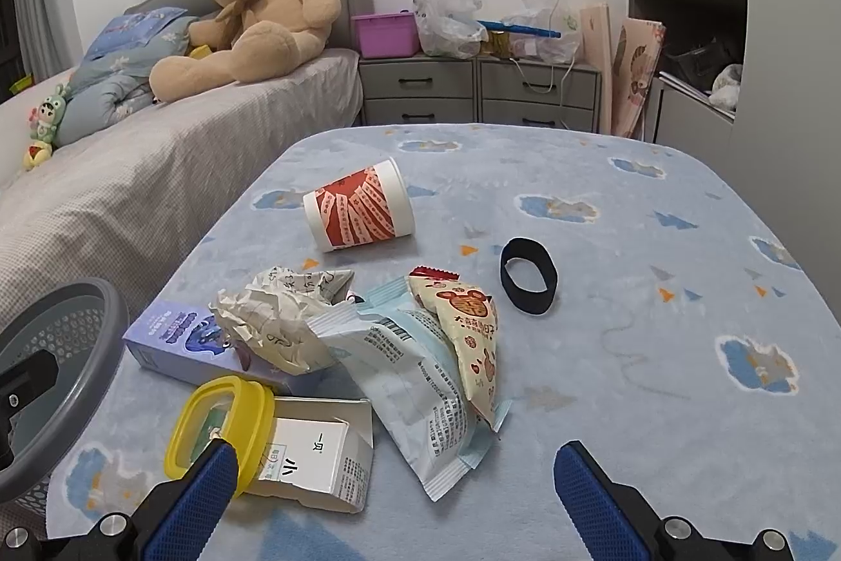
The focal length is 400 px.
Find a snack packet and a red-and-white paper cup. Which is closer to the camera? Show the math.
Snack packet: at (387, 341), depth ≈ 18.6 cm
Red-and-white paper cup: at (362, 207), depth ≈ 29.6 cm
Depths: 18.6 < 29.6
Closer: snack packet
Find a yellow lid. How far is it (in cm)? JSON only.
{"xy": [251, 405], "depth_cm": 18.3}
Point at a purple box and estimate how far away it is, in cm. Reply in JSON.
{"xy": [176, 338], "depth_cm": 23.1}
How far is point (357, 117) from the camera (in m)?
1.409
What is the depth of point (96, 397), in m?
0.235
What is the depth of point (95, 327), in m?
0.368
